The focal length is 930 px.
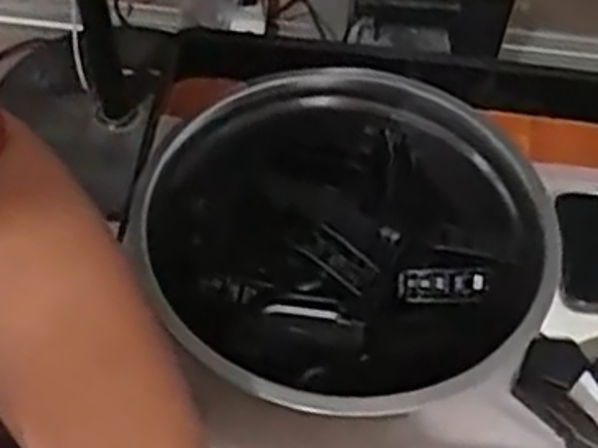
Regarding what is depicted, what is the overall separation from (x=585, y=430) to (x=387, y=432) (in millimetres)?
95

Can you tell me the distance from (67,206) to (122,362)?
0.078 metres

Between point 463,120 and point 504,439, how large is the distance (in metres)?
0.169

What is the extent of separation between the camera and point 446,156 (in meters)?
0.518

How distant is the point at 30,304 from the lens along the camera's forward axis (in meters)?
0.318

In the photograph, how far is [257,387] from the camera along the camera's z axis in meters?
0.406

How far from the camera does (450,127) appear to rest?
509 mm

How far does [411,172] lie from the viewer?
50.6cm

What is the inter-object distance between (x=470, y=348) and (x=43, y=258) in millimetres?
197

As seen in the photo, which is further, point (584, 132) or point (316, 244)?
point (584, 132)

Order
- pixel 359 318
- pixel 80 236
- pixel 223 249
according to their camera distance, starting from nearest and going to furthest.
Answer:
pixel 80 236, pixel 359 318, pixel 223 249

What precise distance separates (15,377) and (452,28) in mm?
1079

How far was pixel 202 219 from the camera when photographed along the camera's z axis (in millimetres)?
482

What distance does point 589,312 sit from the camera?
1.611 feet

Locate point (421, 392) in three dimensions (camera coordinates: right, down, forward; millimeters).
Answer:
(54, 74, 412)

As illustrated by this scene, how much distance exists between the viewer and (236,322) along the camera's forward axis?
1.505 feet

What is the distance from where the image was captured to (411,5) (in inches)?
49.35

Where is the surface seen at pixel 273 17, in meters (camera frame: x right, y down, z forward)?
(-0.038, -0.316, 1.424)

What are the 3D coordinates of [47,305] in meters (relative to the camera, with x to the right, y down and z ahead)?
(-0.085, 0.028, 0.318)

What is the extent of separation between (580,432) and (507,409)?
0.120 feet

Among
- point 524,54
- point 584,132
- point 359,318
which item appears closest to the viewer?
point 359,318

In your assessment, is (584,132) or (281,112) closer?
(281,112)

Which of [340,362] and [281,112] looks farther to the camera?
[281,112]
